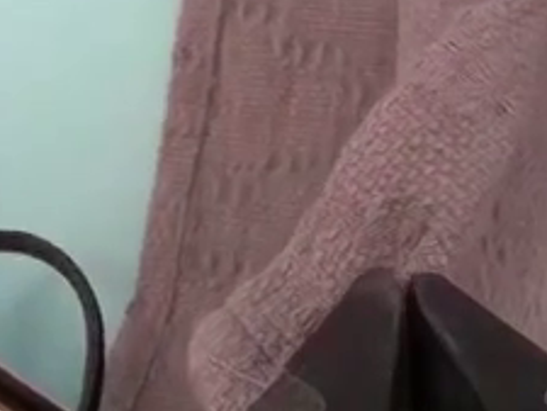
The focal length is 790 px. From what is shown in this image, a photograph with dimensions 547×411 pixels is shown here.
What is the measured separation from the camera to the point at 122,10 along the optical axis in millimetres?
222

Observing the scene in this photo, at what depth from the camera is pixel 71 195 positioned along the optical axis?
221 mm

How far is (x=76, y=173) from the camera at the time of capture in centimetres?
22.1

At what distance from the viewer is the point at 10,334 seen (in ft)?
0.703

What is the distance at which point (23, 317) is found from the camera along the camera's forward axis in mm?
213

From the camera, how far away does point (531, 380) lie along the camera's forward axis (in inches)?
2.83

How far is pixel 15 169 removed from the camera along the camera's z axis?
0.739 ft
